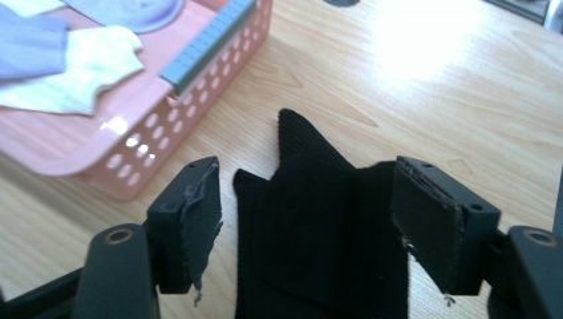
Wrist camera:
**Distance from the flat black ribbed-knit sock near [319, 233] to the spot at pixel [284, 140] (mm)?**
74 millimeters

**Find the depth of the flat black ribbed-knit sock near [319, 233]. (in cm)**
19.8 centimeters

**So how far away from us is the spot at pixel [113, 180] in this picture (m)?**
0.163 meters

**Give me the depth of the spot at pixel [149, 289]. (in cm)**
5.2 centimeters

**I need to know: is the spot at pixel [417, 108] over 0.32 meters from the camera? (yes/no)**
no

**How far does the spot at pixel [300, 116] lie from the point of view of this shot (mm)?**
235 millimeters

